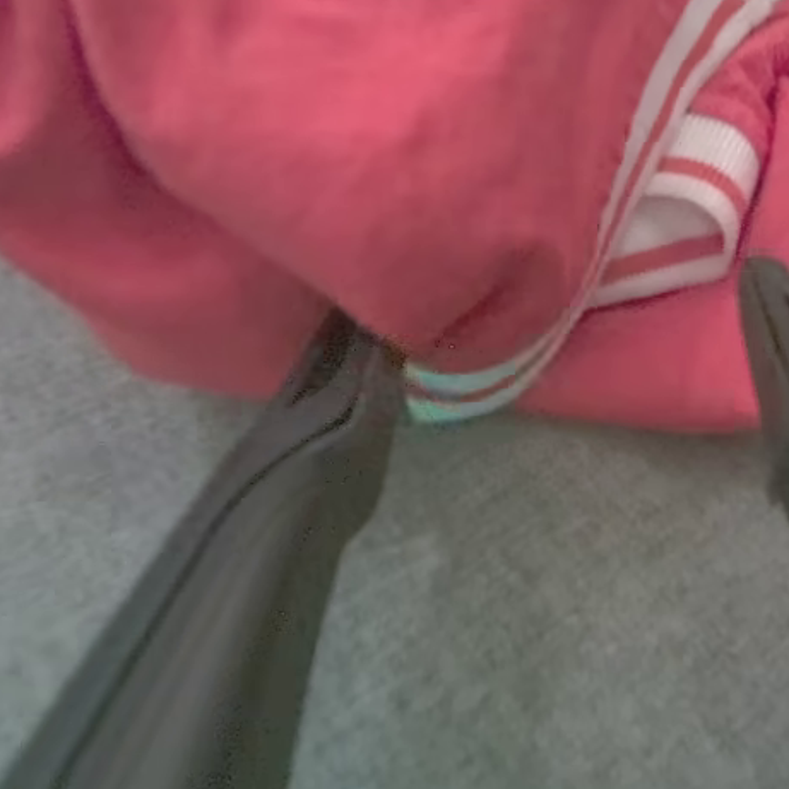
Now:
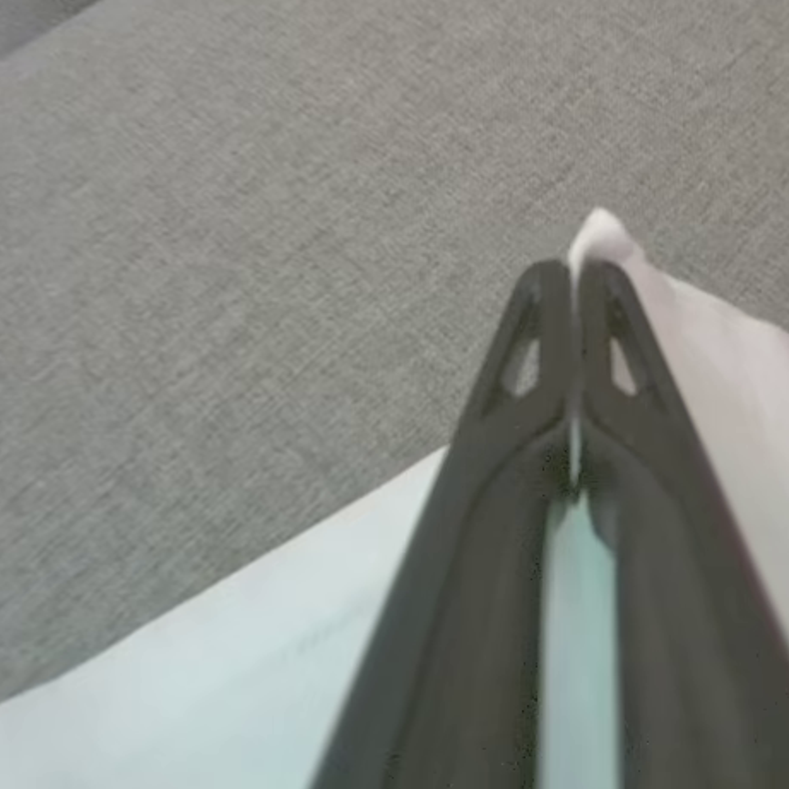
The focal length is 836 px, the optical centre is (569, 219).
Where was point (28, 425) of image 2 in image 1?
out of view
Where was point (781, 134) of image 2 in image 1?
hidden
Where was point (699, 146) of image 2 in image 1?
hidden
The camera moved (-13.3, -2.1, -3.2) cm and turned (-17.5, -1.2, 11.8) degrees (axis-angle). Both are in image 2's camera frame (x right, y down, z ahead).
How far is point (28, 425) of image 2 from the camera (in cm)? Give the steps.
Same point in image 1: out of view, so can't triangulate
Depth ≈ 15.0 cm
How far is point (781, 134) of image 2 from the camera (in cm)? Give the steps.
Same point in image 1: hidden, so can't triangulate
Depth ≈ 17.7 cm
